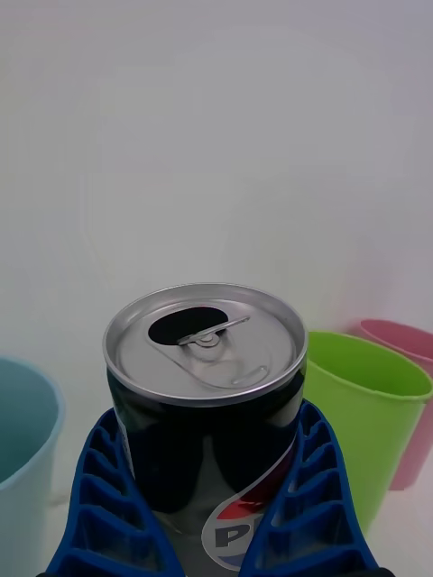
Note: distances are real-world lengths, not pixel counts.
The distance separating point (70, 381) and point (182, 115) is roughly 11.4 in.
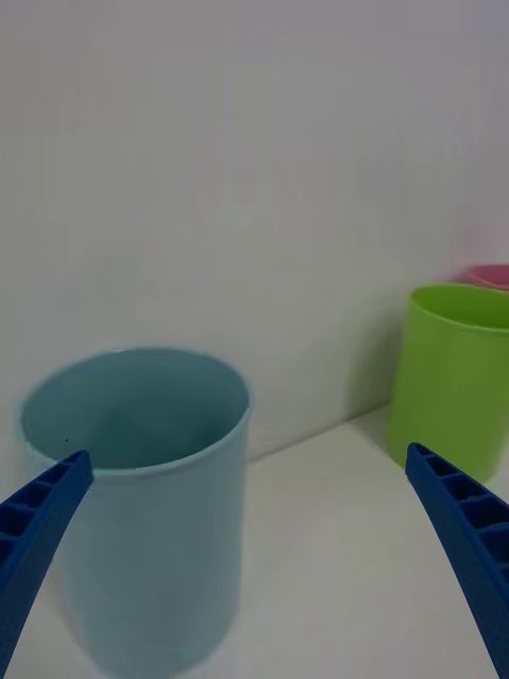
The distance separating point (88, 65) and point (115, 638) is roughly 17.0 in.
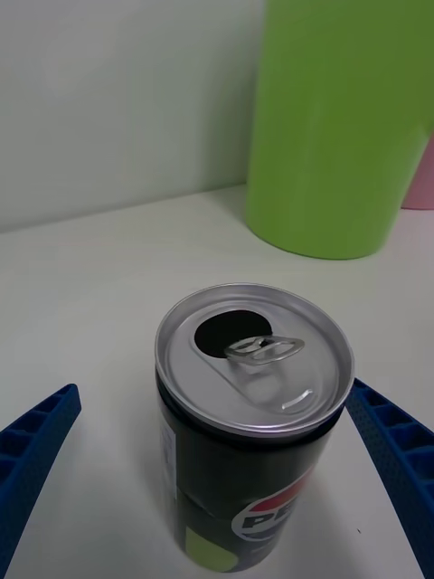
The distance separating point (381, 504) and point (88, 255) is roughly 10.5 in.
